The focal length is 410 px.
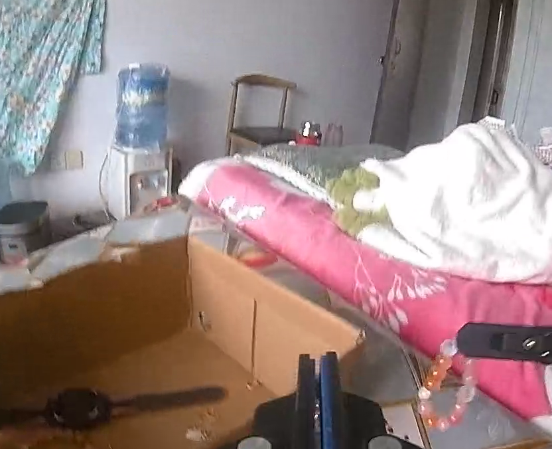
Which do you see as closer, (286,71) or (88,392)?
(88,392)

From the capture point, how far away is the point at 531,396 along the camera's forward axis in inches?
12.31

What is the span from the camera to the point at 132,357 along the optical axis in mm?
366

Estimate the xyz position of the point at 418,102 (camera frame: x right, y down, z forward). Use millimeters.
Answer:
(1087, -969, 2938)

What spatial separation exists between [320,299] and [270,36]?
6.387 feet

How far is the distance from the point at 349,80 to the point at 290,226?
2.088 metres

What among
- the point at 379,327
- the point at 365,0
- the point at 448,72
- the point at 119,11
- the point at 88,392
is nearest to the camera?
the point at 88,392

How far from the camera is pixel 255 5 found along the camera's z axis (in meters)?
1.952

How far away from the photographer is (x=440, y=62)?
114.45 inches

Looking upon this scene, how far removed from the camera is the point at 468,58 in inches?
113.42

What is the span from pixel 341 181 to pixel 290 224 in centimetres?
14.3

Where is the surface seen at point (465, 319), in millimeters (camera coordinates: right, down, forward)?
(214, 105, 416)

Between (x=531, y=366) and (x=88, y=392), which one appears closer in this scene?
(x=88, y=392)

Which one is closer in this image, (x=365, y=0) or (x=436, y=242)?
(x=436, y=242)

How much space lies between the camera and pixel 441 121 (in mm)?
3164

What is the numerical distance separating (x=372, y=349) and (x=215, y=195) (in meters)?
0.500

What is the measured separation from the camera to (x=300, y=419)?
0.275 feet

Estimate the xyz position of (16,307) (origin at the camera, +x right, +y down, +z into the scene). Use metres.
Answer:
(-0.211, 0.060, 0.277)

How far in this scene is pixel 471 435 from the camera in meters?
0.287

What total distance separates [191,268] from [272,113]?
6.513 ft

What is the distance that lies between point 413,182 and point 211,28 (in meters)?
1.662

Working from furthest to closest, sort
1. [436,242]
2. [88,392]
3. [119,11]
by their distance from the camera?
[119,11]
[436,242]
[88,392]

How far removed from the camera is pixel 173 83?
1.894 m
